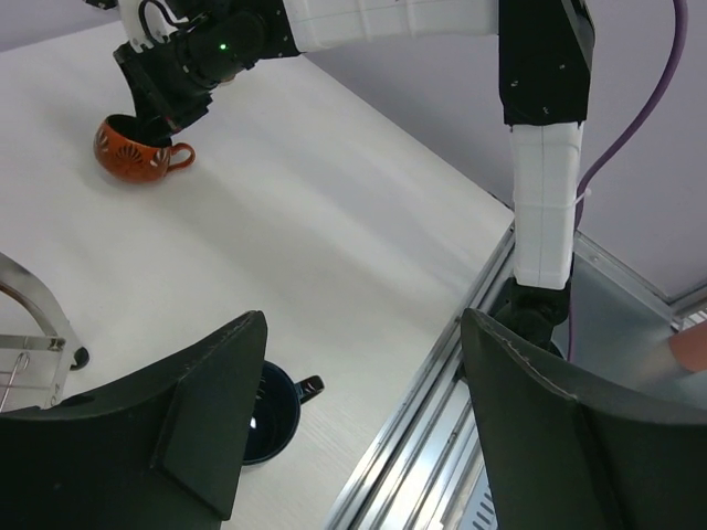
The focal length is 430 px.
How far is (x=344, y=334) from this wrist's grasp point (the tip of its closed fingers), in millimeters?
383

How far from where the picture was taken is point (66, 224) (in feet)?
1.590

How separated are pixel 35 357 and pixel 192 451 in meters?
0.402

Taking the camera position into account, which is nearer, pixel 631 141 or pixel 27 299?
pixel 27 299

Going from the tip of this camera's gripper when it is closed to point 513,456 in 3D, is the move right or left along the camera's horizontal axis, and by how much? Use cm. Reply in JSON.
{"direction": "right", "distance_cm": 3.4}

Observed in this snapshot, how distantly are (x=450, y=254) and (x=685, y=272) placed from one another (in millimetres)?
426

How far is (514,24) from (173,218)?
16.79 inches

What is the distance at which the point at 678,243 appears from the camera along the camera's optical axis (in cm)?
70.5

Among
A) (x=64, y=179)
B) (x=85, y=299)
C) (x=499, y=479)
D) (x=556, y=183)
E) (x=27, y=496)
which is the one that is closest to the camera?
(x=27, y=496)

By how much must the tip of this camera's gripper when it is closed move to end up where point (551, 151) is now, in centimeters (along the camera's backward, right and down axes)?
(-21.2, 16.1, -11.5)

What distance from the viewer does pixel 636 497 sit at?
5.7cm

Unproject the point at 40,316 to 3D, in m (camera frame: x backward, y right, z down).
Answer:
(-0.322, -0.241, 0.038)

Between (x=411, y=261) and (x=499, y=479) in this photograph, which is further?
(x=411, y=261)

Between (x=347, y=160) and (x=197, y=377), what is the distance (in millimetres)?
633

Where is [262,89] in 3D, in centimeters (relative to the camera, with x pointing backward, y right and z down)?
(-71.9, -16.2, -29.4)

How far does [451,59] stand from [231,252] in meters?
0.495

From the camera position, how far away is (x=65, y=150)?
1.753ft

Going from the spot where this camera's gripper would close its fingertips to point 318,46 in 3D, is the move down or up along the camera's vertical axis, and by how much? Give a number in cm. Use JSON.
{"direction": "up", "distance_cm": 21.6}

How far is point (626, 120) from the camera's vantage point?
63.9 cm

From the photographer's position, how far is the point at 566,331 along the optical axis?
646 mm

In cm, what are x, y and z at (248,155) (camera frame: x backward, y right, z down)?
(-63.0, -16.3, -16.2)

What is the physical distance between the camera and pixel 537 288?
47.2 cm

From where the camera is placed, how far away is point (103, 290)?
45.9 centimetres

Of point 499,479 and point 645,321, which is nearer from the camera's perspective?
point 499,479

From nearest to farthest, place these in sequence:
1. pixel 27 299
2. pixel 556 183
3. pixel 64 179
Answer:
pixel 27 299, pixel 556 183, pixel 64 179

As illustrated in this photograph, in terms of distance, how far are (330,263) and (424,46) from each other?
0.432 metres

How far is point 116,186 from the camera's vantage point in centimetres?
53.2
